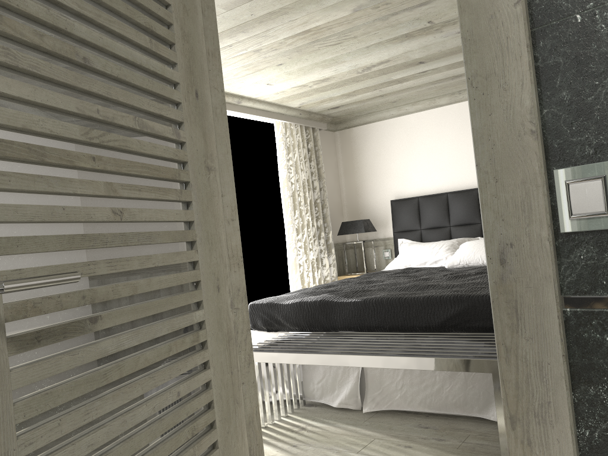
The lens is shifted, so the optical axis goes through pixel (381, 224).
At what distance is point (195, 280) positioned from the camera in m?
1.68

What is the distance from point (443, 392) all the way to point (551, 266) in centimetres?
249

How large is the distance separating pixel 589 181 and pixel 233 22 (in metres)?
3.23

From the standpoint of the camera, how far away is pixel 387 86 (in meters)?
5.63

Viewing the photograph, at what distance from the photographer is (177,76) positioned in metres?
1.71

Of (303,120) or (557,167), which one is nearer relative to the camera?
(557,167)

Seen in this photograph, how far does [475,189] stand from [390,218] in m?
1.27

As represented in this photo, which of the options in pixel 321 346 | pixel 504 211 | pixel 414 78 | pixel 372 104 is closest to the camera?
pixel 504 211

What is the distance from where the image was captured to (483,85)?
3.70 ft

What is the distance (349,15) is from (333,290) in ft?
7.10

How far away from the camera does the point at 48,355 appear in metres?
1.12

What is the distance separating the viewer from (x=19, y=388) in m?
1.04

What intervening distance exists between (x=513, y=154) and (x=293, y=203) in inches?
208

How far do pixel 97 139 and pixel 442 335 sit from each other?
2.40 m

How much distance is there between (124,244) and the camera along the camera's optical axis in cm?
136

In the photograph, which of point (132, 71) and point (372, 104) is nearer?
point (132, 71)

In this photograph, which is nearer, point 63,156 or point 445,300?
point 63,156

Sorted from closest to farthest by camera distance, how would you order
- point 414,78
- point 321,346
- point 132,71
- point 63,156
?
point 63,156, point 132,71, point 321,346, point 414,78

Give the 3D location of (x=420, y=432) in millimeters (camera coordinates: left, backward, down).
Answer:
(-235, -3162, 1270)

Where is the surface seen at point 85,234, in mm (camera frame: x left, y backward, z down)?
(703, -1232, 24)

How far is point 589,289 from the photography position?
40.3 inches

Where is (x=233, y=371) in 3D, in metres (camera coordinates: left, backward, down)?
(0.53, -1.85, 0.53)

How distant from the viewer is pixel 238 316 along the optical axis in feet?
6.42
